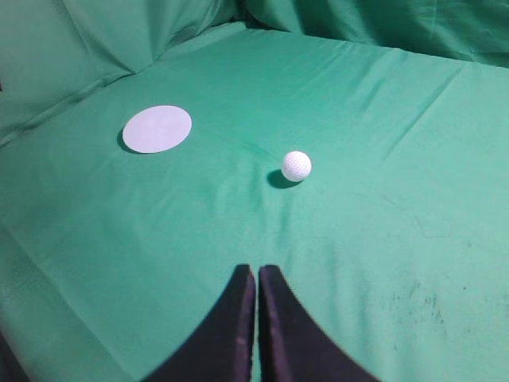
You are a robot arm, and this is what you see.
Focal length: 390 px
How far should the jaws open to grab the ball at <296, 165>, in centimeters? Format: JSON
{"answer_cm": 3.9}
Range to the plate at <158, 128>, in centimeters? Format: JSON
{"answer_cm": 68.9}
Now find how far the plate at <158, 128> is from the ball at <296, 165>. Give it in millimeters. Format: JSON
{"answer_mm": 295}
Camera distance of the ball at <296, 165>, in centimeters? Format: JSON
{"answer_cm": 51.1}
